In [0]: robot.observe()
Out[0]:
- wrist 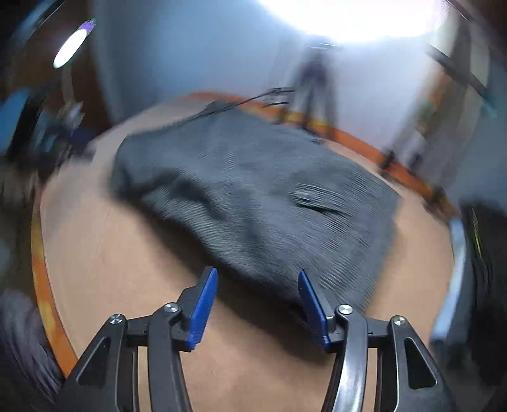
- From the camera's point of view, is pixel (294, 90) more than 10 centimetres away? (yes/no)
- yes
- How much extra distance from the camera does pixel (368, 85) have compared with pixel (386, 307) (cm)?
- around 11.8 centimetres
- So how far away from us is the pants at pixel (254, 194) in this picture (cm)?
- around 18.8 centimetres
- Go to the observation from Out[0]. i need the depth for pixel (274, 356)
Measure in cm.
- around 13.0 centimetres
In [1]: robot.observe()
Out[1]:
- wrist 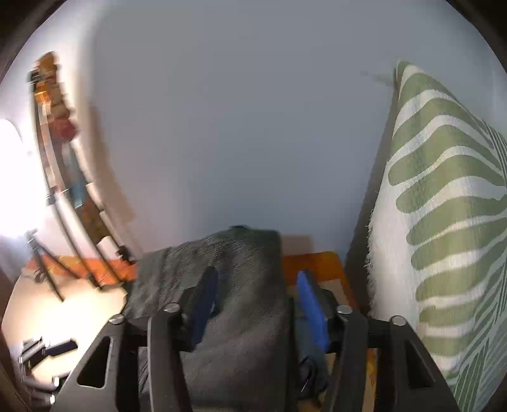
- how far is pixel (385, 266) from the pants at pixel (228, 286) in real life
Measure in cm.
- around 24.0 centimetres
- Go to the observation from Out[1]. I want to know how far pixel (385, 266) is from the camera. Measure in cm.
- around 25.2 centimetres
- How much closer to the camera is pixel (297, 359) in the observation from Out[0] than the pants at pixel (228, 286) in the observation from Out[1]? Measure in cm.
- 7.1 centimetres
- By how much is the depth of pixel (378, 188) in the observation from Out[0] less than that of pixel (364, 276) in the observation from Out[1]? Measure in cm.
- 13.8 centimetres
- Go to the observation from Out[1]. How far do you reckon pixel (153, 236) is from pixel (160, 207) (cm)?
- around 8.4 centimetres
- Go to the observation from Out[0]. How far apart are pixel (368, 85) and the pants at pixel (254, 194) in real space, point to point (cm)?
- around 34.3 centimetres
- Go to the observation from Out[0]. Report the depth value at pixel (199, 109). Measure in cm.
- around 41.5 centimetres
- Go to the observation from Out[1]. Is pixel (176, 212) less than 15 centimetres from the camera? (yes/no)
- no
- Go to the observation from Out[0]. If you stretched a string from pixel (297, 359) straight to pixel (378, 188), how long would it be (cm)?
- around 21.8 centimetres
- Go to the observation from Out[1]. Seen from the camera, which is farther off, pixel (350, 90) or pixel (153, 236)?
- pixel (153, 236)
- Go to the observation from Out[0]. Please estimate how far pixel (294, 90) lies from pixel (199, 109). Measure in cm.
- around 24.9 centimetres
